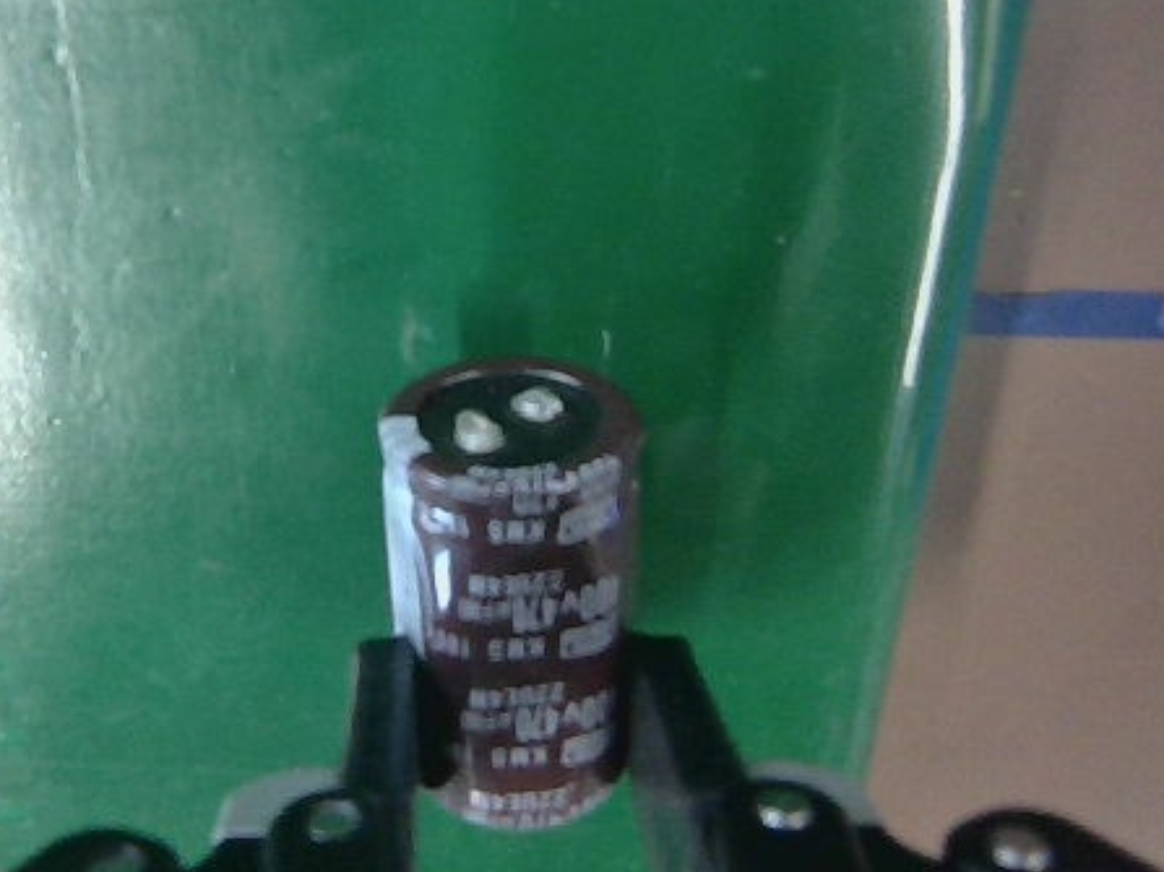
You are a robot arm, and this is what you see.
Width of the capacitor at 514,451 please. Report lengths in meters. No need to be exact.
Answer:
The capacitor at 514,451: about 0.03 m.
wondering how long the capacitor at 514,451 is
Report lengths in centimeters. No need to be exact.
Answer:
Maybe 6 cm.
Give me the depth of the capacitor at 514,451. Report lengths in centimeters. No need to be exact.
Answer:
The capacitor at 514,451 sits about 14 cm away.
